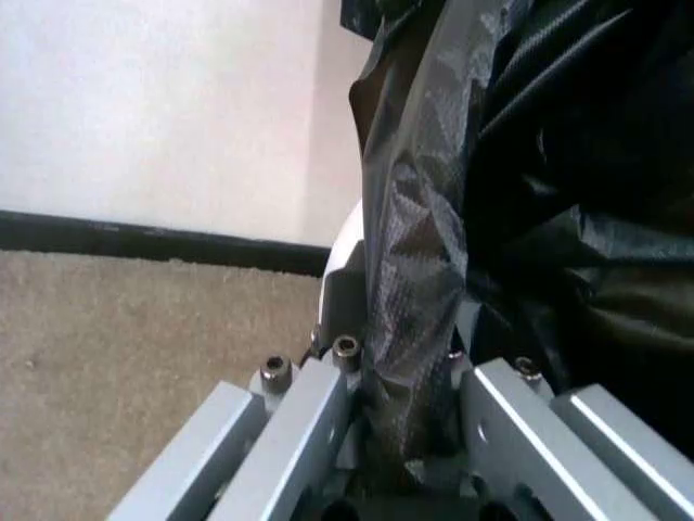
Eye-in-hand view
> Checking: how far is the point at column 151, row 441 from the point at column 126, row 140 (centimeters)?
28.6 cm
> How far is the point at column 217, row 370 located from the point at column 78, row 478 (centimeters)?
17.5 cm
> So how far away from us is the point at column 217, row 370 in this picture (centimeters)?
50.1 cm
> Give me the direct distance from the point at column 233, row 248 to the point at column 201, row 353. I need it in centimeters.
13.3 cm
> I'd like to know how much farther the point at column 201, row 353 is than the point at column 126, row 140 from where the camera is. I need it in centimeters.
6.7 cm
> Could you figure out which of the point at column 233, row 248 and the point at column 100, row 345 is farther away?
The point at column 233, row 248
